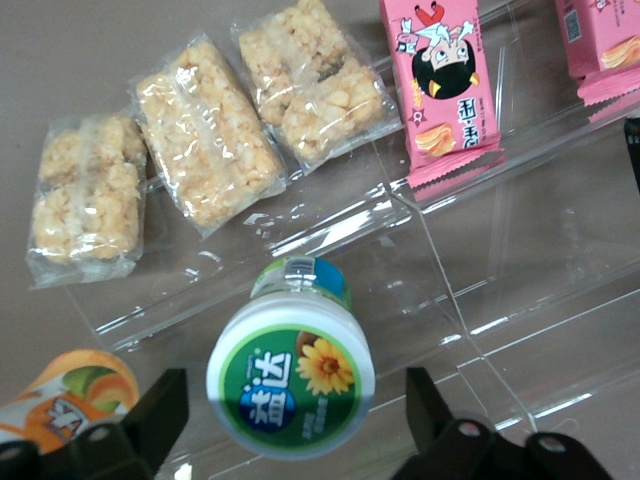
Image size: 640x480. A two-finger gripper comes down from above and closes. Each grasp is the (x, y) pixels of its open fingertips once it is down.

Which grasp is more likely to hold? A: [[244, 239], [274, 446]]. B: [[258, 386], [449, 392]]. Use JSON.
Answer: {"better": "A", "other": "finger_hits_object"}

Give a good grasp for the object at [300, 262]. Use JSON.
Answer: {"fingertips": [[198, 331], [392, 359]]}

